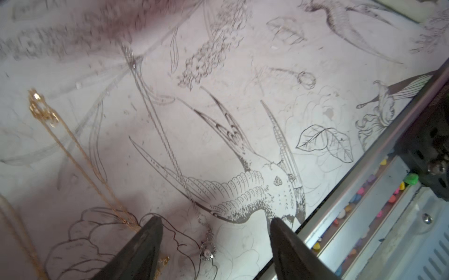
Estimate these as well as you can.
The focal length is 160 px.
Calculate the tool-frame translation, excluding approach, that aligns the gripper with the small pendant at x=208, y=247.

0.3 inches to the left; 2.0 inches down.

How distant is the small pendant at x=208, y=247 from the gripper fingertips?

About 2.2 inches.

